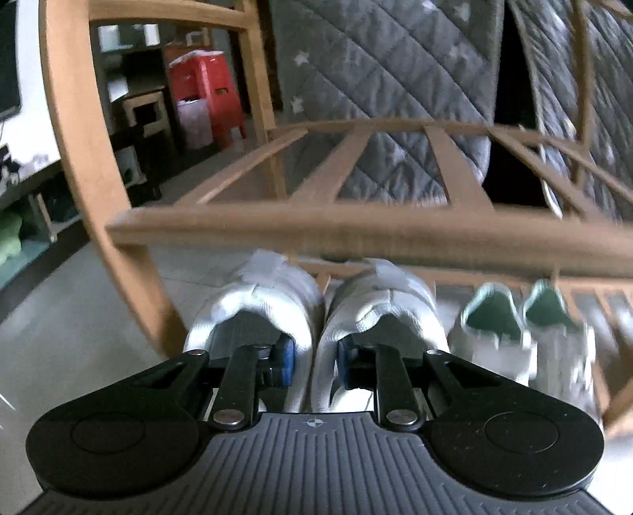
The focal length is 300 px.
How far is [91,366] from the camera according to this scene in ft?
1.147

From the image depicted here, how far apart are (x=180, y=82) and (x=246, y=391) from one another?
1981mm

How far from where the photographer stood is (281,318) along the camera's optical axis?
4.39 inches

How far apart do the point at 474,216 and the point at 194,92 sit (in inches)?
76.99

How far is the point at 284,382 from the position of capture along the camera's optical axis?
0.094 m

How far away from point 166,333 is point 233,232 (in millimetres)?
120

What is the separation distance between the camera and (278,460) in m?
0.047

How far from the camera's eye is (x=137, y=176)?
955 mm

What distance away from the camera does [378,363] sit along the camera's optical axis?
0.085 metres

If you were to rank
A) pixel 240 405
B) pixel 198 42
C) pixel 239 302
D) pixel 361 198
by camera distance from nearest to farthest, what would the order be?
pixel 240 405
pixel 239 302
pixel 361 198
pixel 198 42

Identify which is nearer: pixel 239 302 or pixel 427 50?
pixel 239 302

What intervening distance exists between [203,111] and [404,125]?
62.74 inches

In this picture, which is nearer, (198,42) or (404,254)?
(404,254)

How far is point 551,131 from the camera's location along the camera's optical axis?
0.257 m

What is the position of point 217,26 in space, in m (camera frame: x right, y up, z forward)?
(-0.091, 0.215, 0.204)

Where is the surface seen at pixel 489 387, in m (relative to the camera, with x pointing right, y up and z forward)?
(0.047, -0.035, 0.065)

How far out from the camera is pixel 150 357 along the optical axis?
36.1 centimetres

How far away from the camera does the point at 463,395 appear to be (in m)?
0.064

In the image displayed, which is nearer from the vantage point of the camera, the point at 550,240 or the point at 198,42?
the point at 550,240

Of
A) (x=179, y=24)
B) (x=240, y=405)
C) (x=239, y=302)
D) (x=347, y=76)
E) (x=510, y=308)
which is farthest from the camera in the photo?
(x=347, y=76)

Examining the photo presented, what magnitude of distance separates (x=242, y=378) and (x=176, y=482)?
39mm

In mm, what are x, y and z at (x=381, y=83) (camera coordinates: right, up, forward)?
(74, 197, 290)

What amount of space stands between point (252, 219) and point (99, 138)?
102mm
